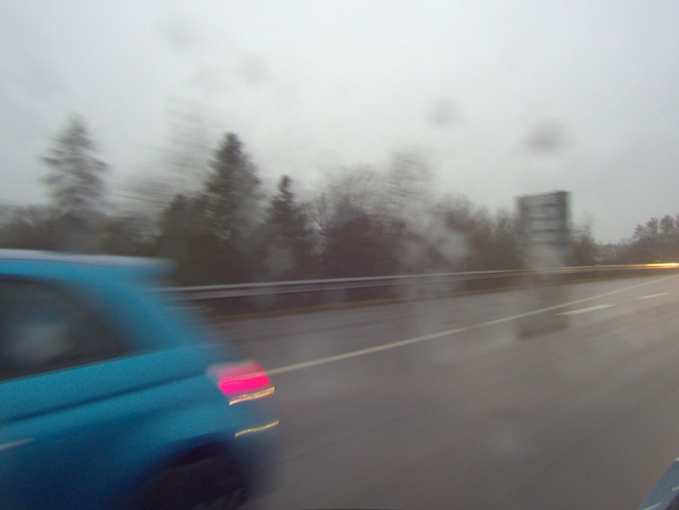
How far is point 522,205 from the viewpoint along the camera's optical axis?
78.1 feet

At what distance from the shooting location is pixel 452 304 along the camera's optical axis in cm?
1147

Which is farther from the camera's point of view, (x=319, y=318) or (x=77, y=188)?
(x=77, y=188)

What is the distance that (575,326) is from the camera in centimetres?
820

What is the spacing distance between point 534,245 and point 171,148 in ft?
63.2

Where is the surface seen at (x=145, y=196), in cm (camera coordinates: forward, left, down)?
(1390, 629, -181)

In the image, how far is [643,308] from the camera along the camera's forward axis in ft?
35.6

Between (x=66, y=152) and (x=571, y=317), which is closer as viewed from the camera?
(x=571, y=317)

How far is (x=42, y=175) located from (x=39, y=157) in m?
2.39

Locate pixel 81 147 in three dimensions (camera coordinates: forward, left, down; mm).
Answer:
(37908, 22764, -9142)

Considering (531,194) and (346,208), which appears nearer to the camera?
(531,194)

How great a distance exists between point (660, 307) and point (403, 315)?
23.8 feet

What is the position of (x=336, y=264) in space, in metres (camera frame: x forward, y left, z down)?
(16.85, 0.08, 0.37)

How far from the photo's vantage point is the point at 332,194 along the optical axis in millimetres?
31513

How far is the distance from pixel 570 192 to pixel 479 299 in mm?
12869

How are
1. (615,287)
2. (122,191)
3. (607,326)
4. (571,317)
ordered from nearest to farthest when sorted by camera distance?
(607,326) < (571,317) < (122,191) < (615,287)

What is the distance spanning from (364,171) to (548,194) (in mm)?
13120

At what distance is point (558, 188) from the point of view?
2181cm

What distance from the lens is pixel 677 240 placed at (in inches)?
2278

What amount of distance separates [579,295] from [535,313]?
5261 mm

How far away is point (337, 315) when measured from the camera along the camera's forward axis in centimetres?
976

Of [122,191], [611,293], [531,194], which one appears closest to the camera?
[122,191]

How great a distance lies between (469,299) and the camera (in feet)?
41.9
